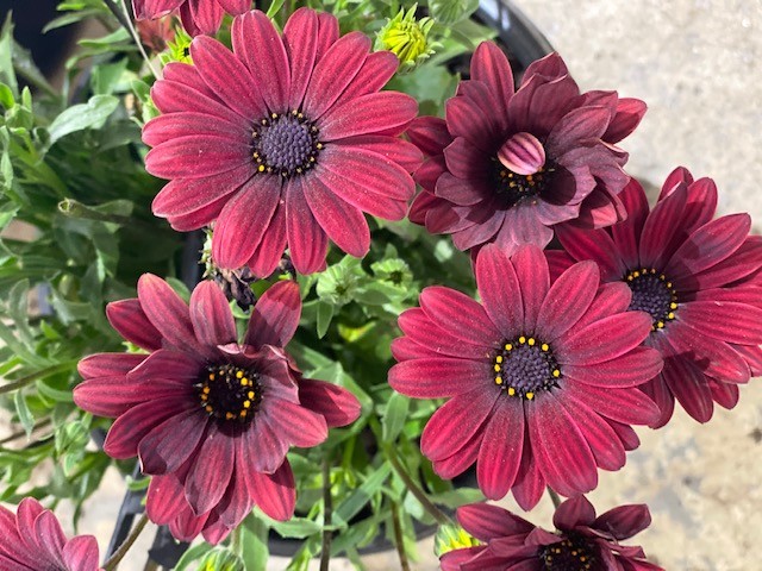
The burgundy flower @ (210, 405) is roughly 5.7cm across.
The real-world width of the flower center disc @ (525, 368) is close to 1.4cm.
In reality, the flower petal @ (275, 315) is 1.0cm wide.
